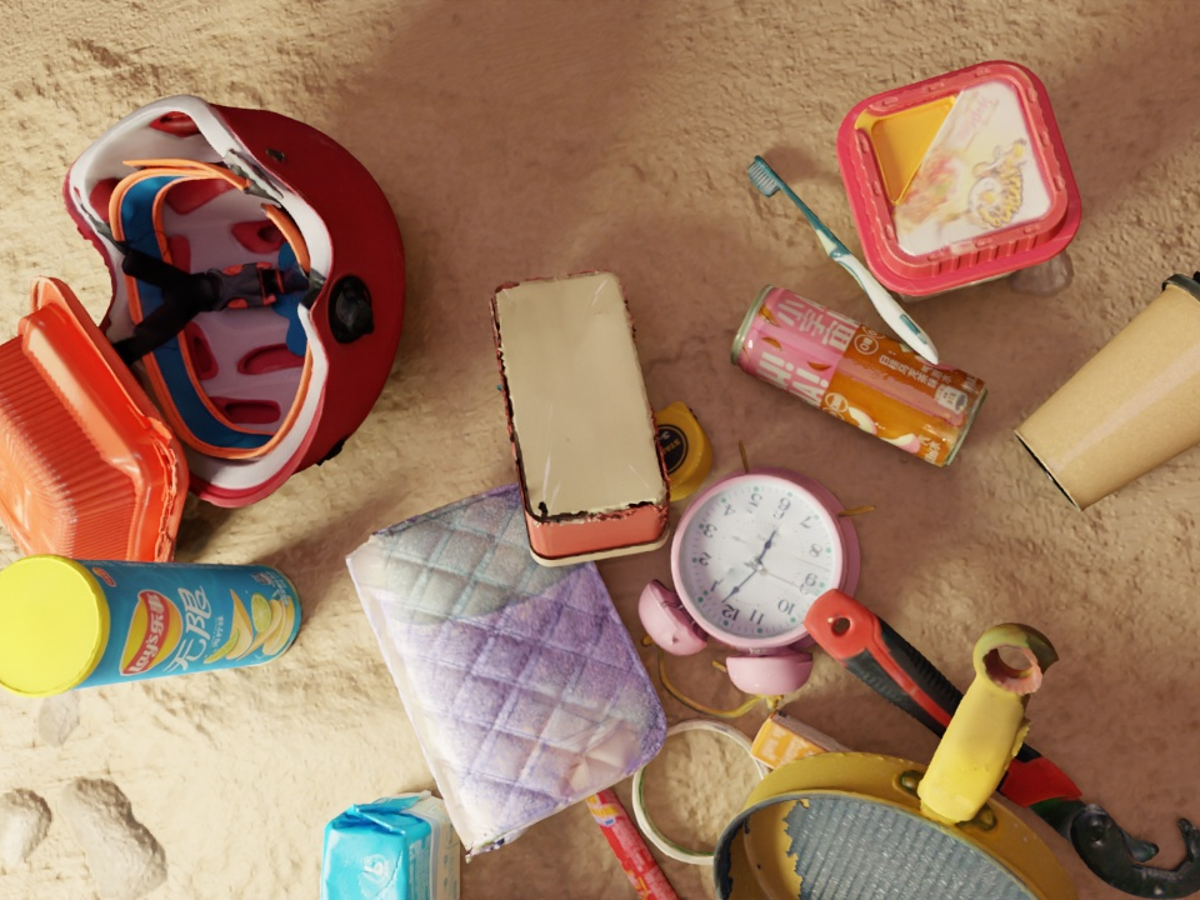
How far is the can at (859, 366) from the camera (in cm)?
69.4
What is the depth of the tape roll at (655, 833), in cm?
70.3
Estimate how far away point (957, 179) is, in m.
0.605
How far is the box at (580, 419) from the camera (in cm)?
67.8
